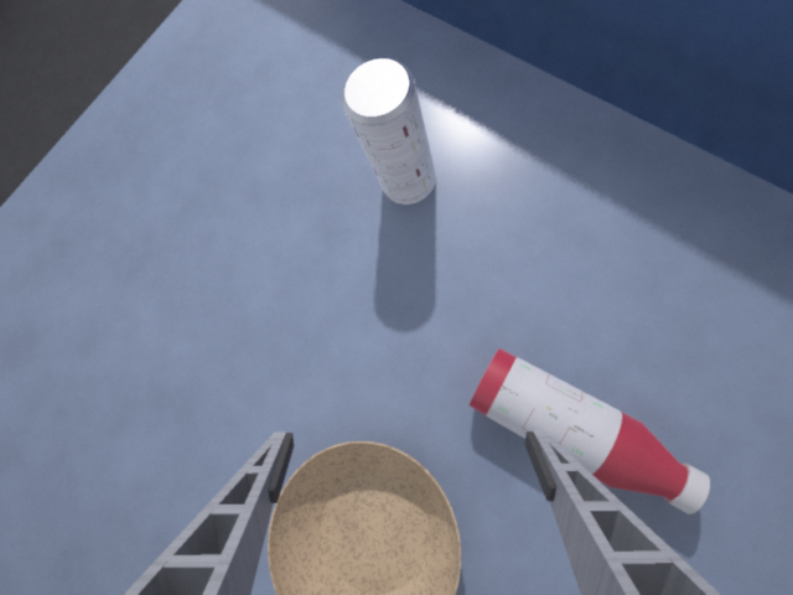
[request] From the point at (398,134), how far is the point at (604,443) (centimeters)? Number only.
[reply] 25.7
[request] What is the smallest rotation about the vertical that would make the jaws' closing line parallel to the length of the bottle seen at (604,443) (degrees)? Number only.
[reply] 30
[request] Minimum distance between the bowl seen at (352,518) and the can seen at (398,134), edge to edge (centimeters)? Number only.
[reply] 21.5
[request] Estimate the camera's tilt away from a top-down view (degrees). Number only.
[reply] 18
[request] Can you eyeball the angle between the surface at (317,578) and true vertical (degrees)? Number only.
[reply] 44
